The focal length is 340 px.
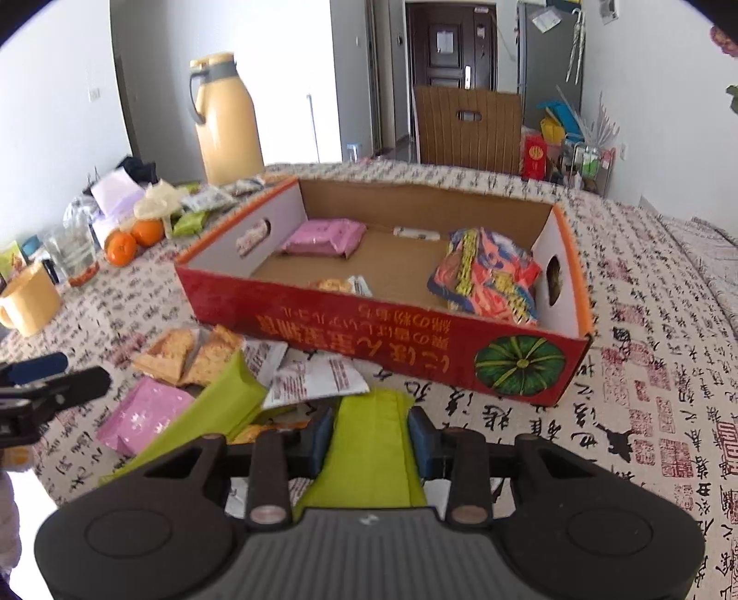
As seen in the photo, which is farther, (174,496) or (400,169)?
(400,169)

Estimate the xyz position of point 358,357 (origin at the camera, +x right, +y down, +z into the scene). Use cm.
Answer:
(-0.9, 1.8, 25.7)

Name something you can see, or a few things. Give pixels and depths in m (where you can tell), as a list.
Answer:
- green snack packet [374, 453]: 0.102 m
- cookie packet [342, 284]
- colourful packet [489, 277]: 0.250 m
- yellow mug [30, 300]
- red cardboard box [369, 333]: 0.232 m
- pink packet [325, 236]: 0.383 m

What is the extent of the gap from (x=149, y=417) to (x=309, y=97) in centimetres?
297.6

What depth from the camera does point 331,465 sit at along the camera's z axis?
0.10 m

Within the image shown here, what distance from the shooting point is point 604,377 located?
0.24 metres

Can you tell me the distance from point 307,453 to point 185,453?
0.110 ft

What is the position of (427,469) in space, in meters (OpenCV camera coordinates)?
(0.016, 0.038, 0.091)

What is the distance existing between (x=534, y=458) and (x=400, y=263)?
316mm

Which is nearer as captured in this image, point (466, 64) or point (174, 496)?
point (174, 496)

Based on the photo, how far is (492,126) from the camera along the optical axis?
1005 mm

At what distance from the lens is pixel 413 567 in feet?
0.14

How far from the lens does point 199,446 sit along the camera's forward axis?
0.08 metres

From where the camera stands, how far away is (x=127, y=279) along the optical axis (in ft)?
1.32

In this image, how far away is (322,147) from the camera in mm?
2653

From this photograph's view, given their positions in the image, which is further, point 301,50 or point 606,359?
point 301,50

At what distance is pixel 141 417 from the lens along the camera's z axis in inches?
8.21

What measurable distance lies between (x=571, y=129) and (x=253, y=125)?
7.839 feet
